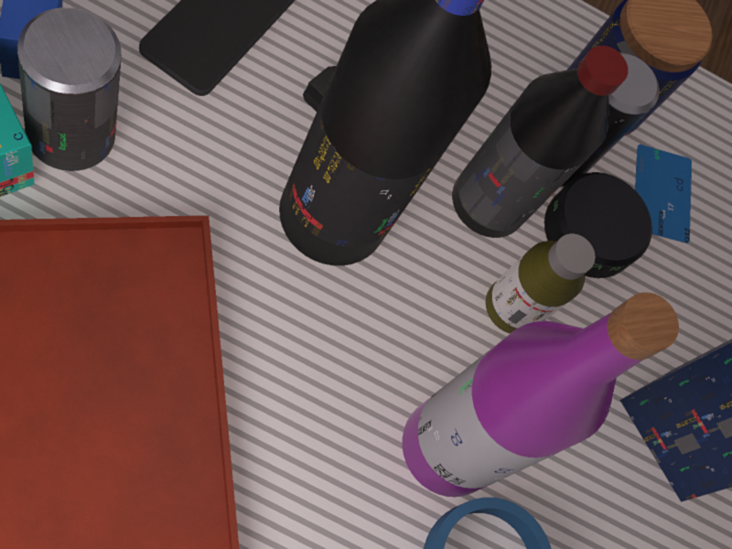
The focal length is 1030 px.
The z-distance from the camera to the bottle seen at (538, 145) is seventy-two centimetres.
The distance between the lens and the can seen at (601, 220) is eighty-four centimetres.
Comparing the card seen at (665, 191) with the spot at pixel (116, 179), the nearer to the camera is the spot at pixel (116, 179).
In this image, the depth of the spot at pixel (607, 218) is roughly eighty-four centimetres.
